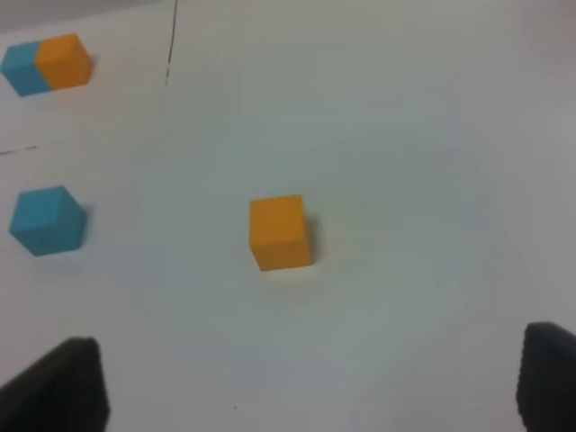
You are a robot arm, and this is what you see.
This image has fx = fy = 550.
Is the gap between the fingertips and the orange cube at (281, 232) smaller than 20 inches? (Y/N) Y
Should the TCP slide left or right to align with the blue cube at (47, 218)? left
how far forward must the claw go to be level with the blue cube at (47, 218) 9.4 inches
